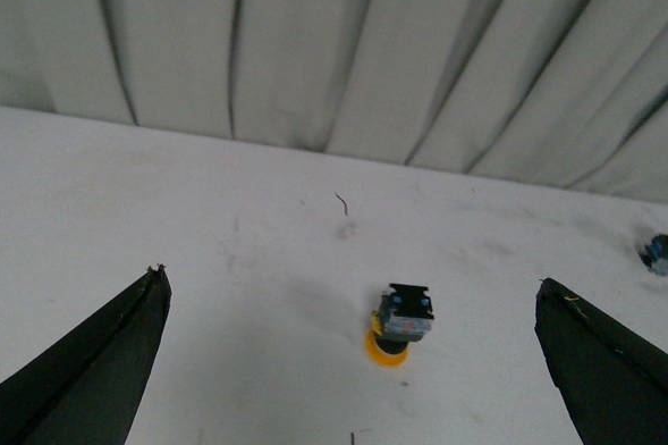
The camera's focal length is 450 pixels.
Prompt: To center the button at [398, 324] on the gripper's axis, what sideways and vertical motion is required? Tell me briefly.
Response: Adjust 6.2 cm to the right and 19.7 cm down.

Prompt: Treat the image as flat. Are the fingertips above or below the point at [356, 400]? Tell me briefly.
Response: The fingertips appear above the point at [356, 400] in the image.

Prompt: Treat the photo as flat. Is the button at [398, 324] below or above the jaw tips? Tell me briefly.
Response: The button at [398, 324] appears below the jaw tips in the photo.

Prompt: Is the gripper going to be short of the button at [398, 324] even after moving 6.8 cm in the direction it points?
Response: Yes

